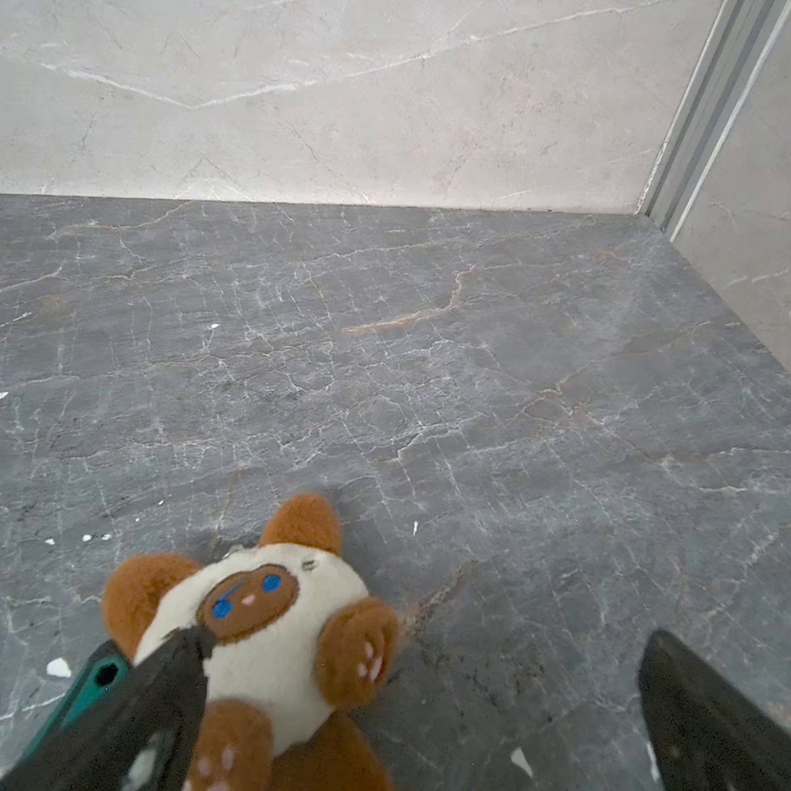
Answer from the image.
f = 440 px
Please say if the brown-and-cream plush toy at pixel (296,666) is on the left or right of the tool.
That's left.
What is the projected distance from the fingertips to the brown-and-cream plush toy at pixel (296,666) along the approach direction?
Estimated 0.7 in.
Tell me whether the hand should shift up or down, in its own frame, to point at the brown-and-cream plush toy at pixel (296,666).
You'd move down.
